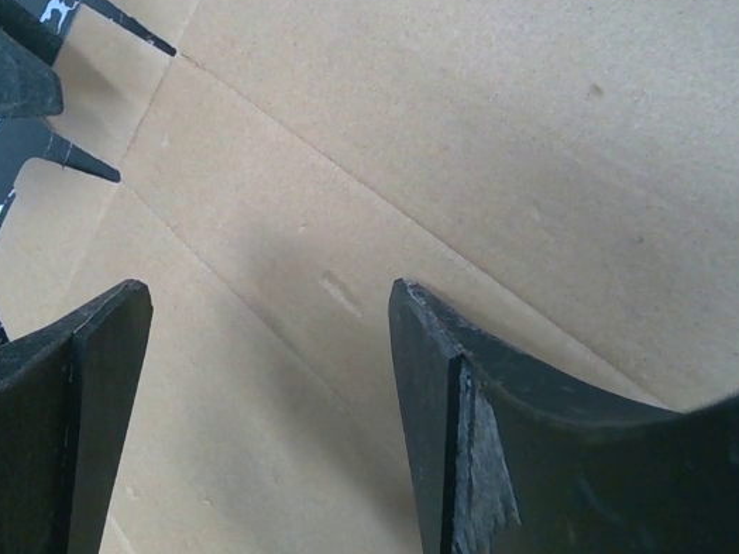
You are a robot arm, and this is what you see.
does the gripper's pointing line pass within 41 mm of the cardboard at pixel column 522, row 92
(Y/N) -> N
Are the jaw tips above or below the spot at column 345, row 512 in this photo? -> The jaw tips appear above the spot at column 345, row 512 in the photo.
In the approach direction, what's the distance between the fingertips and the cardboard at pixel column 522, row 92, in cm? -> Looks like 3.0 cm.
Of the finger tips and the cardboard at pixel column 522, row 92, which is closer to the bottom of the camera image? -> The finger tips are nearer the bottom of the camera image than the cardboard at pixel column 522, row 92.
